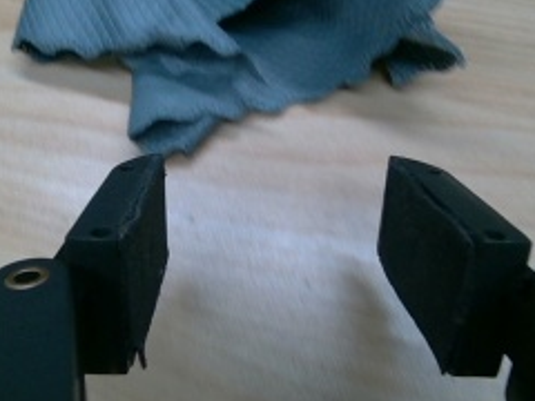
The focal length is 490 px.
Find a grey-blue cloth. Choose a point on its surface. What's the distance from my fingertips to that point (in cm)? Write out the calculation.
Where the fingertips would meet: pixel (273, 206), depth ≈ 11.2 cm
Grey-blue cloth: pixel (255, 38), depth ≈ 15.1 cm
Forward = object depth - fingertip depth = 15.1 - 11.2 = 3.9 cm
Right of the fingertips ≈ -0.3 cm
Down from the fingertips ≈ -5.0 cm
Total distance = sqrt(forward^2 + right^2 + down^2) = sqrt(3.9^2 + (-0.3)^2 + (-5.0)^2) = 6.3 cm
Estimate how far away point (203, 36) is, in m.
0.134
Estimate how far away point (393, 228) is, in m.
0.092
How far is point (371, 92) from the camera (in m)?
0.146
